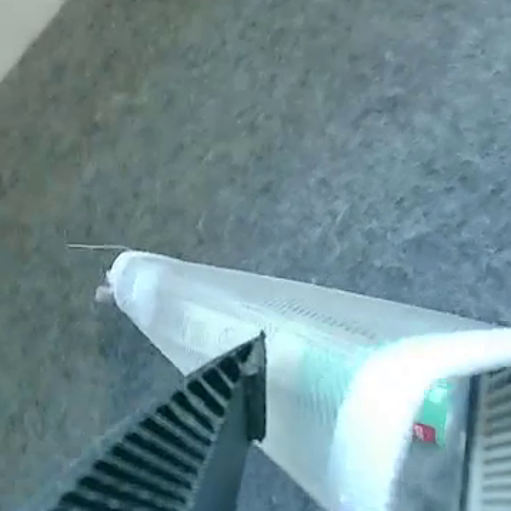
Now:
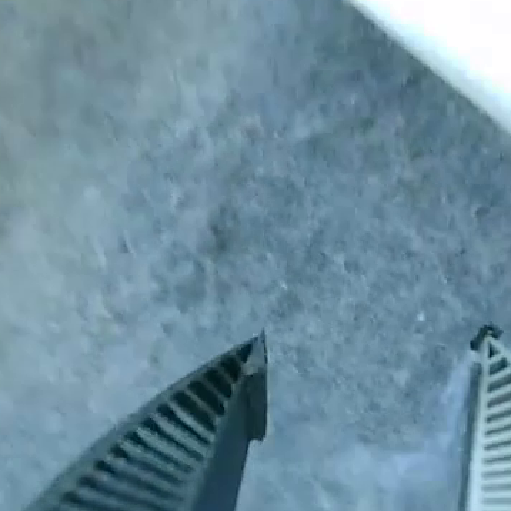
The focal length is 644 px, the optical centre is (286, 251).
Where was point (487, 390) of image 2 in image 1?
on the gripper
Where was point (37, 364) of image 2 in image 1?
hidden
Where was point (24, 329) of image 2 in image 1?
hidden
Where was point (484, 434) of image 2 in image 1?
on the gripper
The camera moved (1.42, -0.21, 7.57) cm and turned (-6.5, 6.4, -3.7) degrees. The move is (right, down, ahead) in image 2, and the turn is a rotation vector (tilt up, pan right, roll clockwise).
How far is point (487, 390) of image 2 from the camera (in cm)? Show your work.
Match in image 1: it moves with the camera, so can't triangulate
Depth by eye: about 11.1 cm
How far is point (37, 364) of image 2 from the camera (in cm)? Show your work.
Match in image 1: hidden, so can't triangulate
Depth by eye: about 25.8 cm
